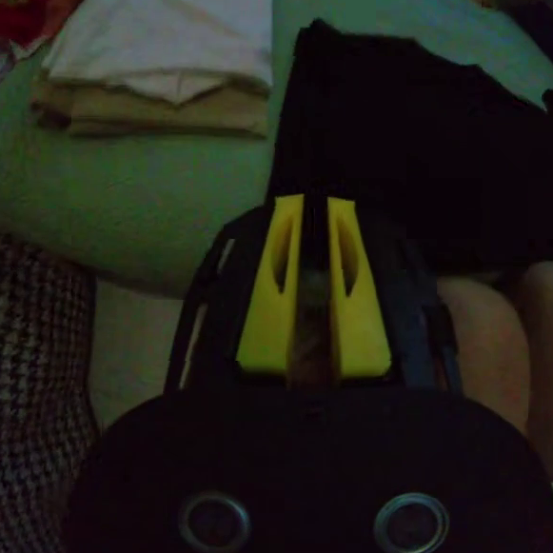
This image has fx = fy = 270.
Query: What distance separates point x=246, y=201 from the camera? Roughly is fine. Spell it out.
Result: forty-four centimetres
Query: Measure how far point x=241, y=38 and point x=312, y=163 are from each other. Roughly is fine. Spell it out.
Result: twenty-nine centimetres
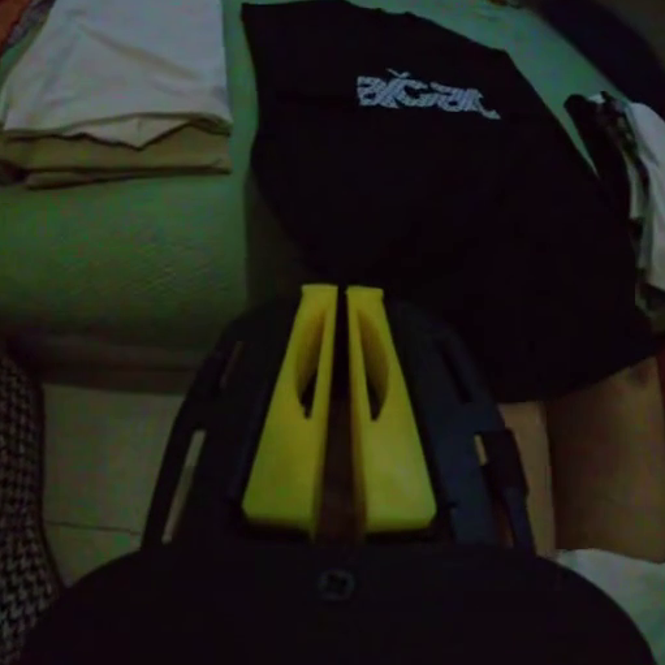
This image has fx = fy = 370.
Query: What distance separates point x=430, y=4 from the camera? Roughly is fine. Spell it out.
Result: one hundred twenty-nine centimetres
Query: Measure how far point x=126, y=499 and point x=100, y=548 are from each other. Roughly is fine. Spell it out.
Result: twenty-two centimetres
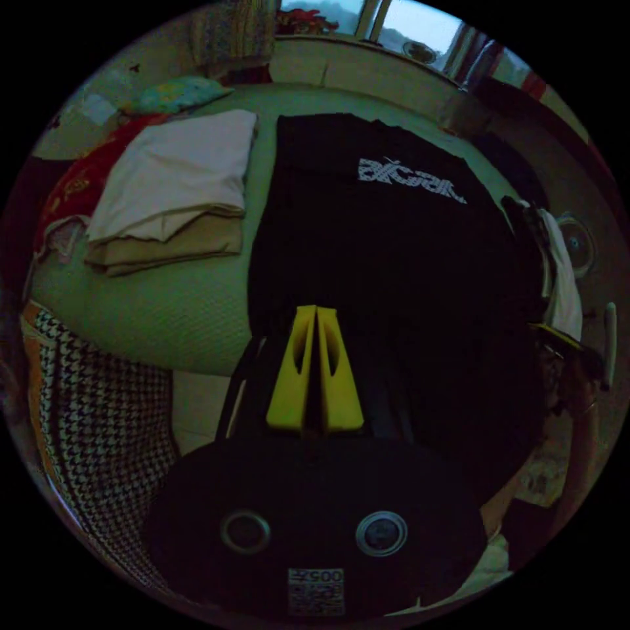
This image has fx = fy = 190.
Query: What distance separates point x=195, y=263 from the camera? Roughly is fine. Spell it out.
Result: thirty-four centimetres
Query: Measure how far point x=182, y=432 and point x=440, y=280 are from each other. Roughly is fine. Spell it out.
Result: one hundred sixty-one centimetres
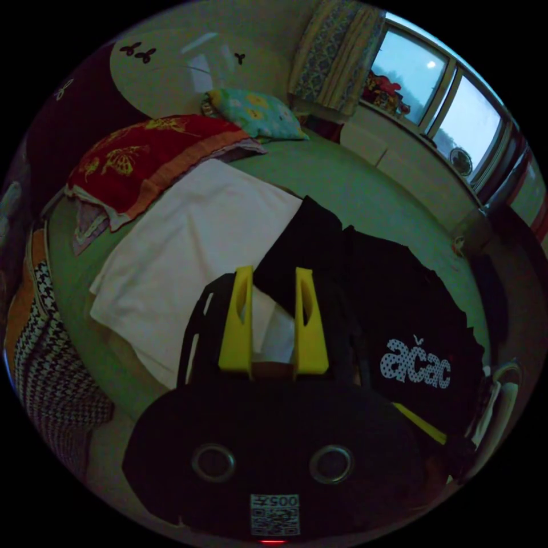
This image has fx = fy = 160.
Query: What distance separates point x=146, y=201 from the camera? Roughly is fine. Spell it out.
Result: forty-five centimetres
Query: Measure how far point x=146, y=294 and point x=273, y=317 are from each other. Roughly is fine. Spell it out.
Result: twenty-six centimetres
